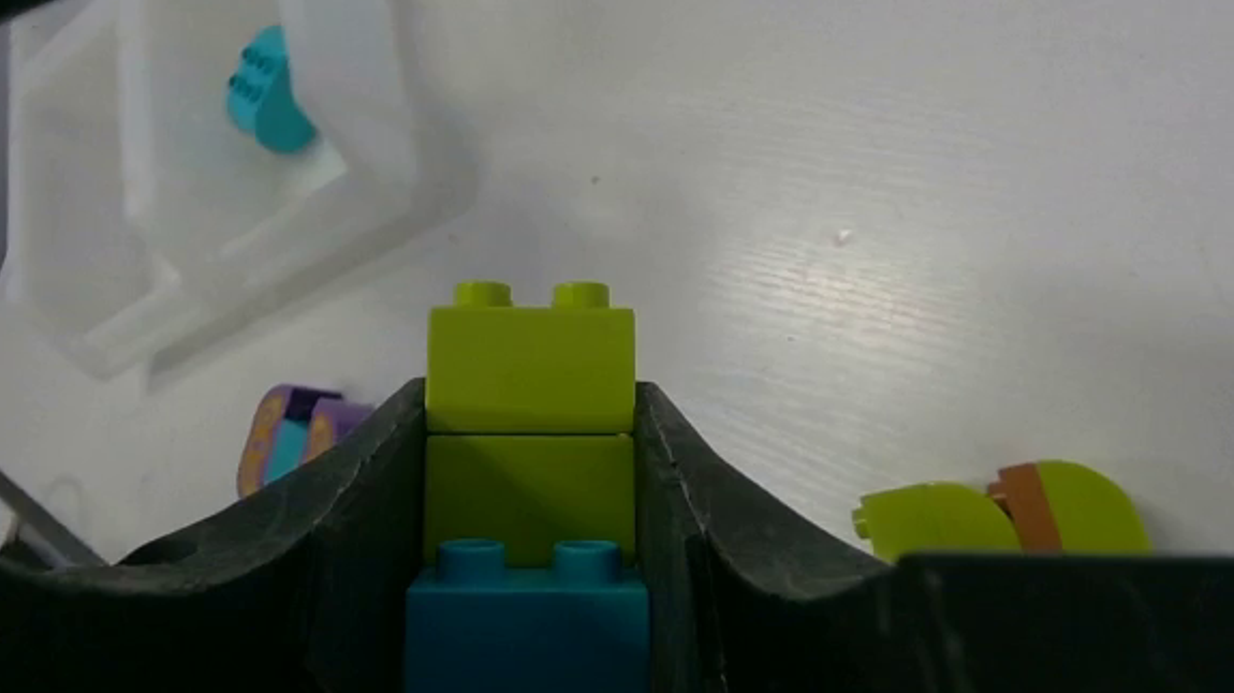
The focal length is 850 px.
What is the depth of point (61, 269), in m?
0.474
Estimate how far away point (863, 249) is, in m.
0.291
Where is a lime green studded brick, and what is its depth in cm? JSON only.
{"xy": [511, 370], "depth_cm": 12.7}
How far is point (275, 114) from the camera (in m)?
0.433
